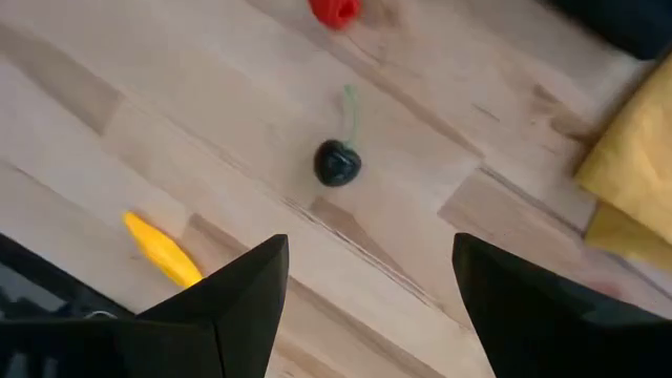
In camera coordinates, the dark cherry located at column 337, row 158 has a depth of 17.9 centimetres.
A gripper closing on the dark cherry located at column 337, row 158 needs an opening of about 2.4 centimetres.
